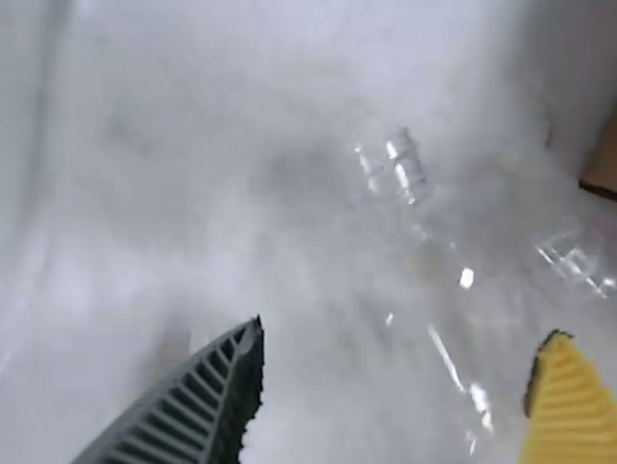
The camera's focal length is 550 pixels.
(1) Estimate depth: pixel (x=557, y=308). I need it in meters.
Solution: 0.154 meters from the camera.
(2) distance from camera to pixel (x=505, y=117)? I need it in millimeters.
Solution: Approximately 145 millimeters.
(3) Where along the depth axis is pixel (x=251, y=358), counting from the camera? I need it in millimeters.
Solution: Estimated at 119 millimeters.
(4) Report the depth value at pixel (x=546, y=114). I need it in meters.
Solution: I'd estimate 0.145 meters.
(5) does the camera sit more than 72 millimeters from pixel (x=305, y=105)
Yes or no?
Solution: yes
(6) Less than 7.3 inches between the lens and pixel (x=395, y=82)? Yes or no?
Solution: yes
